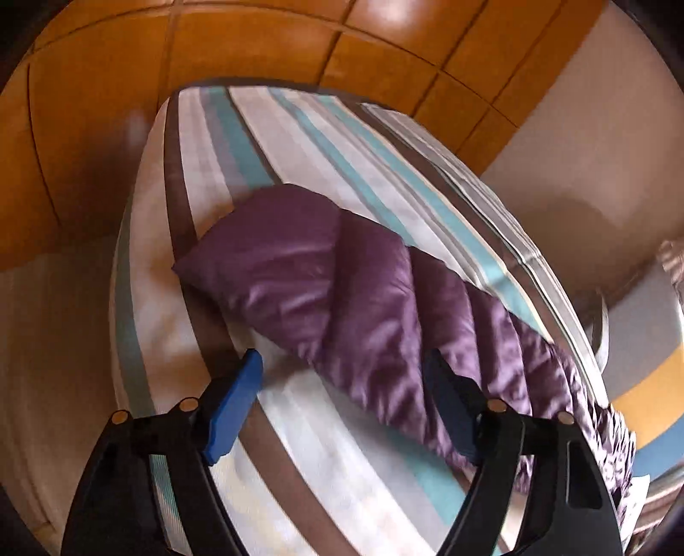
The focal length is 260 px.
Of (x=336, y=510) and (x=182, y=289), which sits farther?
(x=182, y=289)

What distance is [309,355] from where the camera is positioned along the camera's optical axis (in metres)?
0.105

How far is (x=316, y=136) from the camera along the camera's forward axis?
10.10 inches

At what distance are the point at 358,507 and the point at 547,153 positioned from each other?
1.518 metres

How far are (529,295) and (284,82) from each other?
530 millimetres

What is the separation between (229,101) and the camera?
264 mm

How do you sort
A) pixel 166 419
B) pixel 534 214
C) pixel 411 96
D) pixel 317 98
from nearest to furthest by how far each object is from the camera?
pixel 166 419 < pixel 317 98 < pixel 411 96 < pixel 534 214

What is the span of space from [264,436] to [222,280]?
0.069 m

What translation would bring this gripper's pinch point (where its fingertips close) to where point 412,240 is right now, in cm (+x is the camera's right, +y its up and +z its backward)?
(5.7, 7.0, -7.1)

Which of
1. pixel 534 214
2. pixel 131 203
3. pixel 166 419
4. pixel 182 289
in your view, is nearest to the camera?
pixel 166 419

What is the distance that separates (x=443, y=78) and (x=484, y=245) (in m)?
0.740

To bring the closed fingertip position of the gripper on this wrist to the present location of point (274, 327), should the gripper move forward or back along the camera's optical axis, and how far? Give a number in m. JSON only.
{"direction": "back", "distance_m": 0.024}

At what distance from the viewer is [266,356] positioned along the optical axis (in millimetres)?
113

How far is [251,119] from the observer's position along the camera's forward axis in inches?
9.65

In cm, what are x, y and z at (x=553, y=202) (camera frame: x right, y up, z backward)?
(106.4, 41.1, -93.7)

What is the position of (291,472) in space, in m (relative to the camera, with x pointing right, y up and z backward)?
(-0.020, -0.074, -0.083)

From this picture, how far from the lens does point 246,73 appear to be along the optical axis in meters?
0.410

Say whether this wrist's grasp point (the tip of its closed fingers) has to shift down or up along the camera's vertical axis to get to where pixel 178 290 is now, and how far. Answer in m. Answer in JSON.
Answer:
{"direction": "up", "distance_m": 0.032}

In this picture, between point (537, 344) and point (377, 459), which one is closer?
point (377, 459)

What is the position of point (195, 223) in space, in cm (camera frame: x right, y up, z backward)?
(-9.1, 3.8, -14.3)

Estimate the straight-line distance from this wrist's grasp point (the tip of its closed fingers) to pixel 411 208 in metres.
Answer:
0.161

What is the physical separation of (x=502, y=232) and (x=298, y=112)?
0.319 m

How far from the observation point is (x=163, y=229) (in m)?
0.132

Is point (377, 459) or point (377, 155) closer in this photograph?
point (377, 459)

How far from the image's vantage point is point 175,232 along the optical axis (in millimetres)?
134

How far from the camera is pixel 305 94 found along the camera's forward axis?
1.169 ft

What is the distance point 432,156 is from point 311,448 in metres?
0.420
